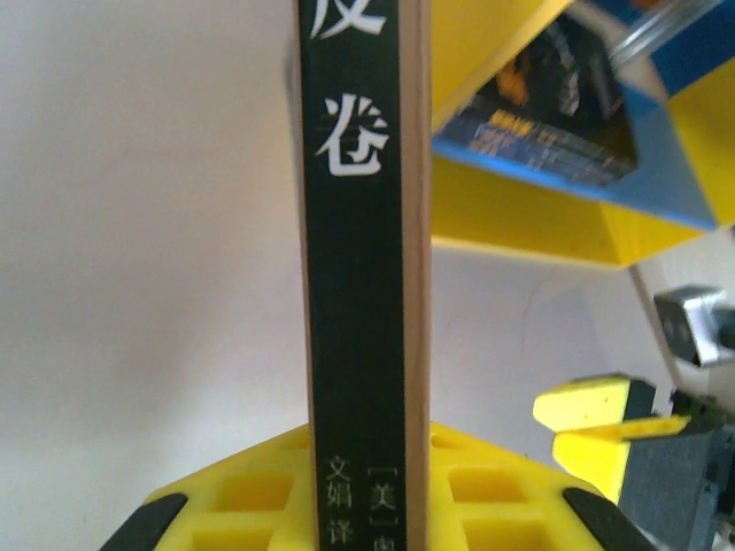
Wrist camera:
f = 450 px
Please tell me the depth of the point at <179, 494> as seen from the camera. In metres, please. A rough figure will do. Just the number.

0.06

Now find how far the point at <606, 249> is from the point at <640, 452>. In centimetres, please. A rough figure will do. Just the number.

52

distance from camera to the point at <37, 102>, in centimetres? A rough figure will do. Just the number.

32

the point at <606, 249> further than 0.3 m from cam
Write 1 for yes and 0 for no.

1

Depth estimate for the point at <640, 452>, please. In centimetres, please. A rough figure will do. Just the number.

21

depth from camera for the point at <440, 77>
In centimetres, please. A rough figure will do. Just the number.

28

